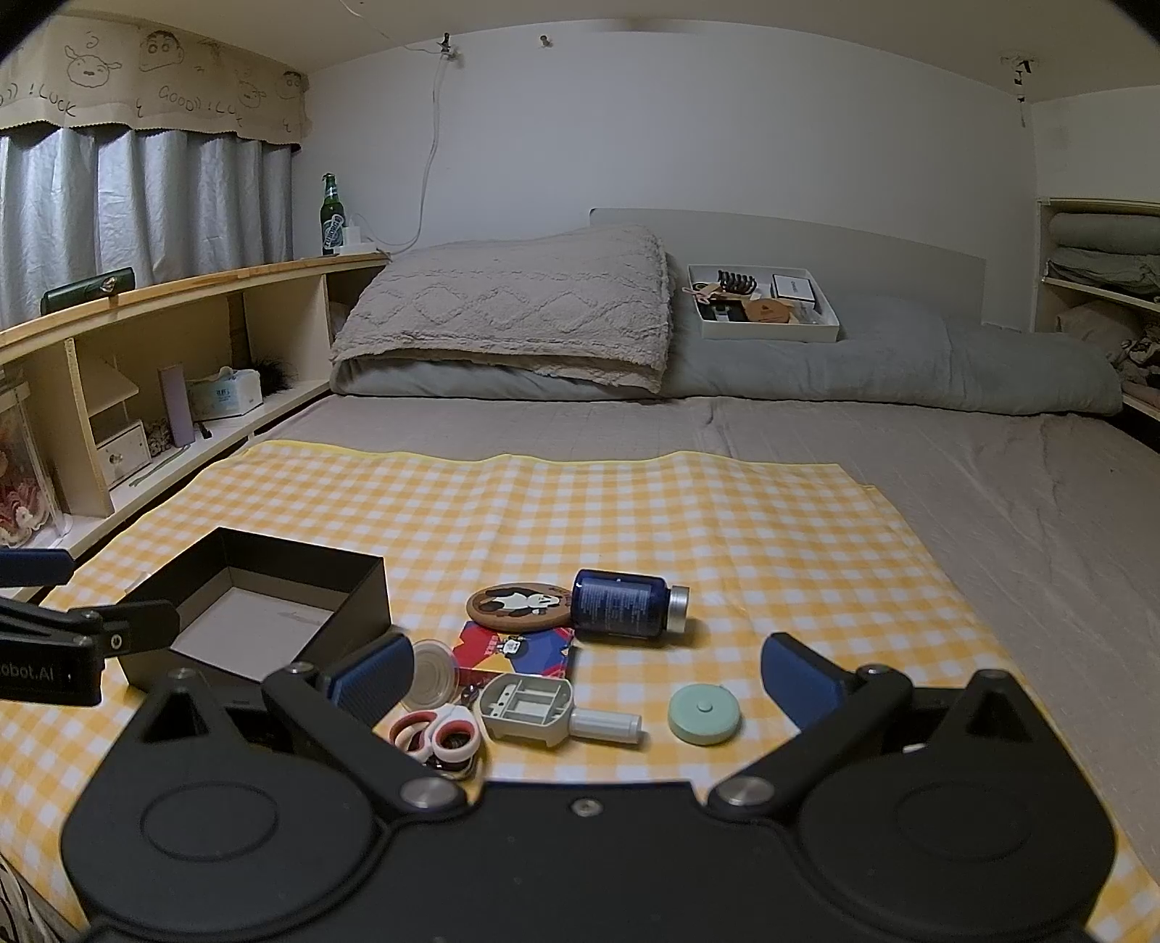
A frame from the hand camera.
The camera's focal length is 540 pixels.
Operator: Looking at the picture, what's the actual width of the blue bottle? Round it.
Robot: 2 inches
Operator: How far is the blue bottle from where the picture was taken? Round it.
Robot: 16 inches
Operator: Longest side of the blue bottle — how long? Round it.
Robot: 4 inches
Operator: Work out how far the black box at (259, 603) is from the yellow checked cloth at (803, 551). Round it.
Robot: 22 inches
